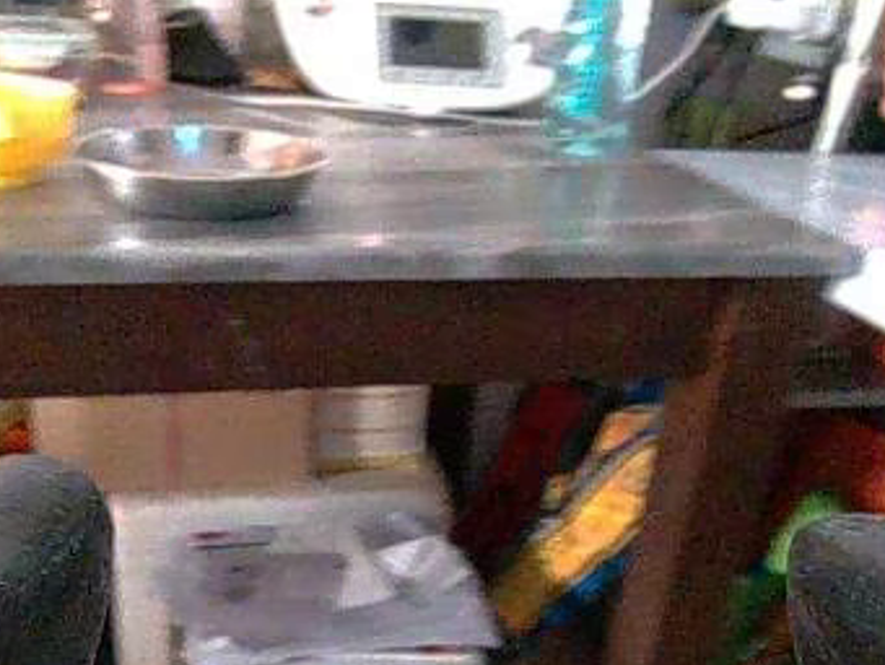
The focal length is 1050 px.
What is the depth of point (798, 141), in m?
1.05
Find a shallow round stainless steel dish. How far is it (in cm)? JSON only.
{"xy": [221, 185], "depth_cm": 58.0}
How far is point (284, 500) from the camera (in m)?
1.15
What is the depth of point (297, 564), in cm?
109.7
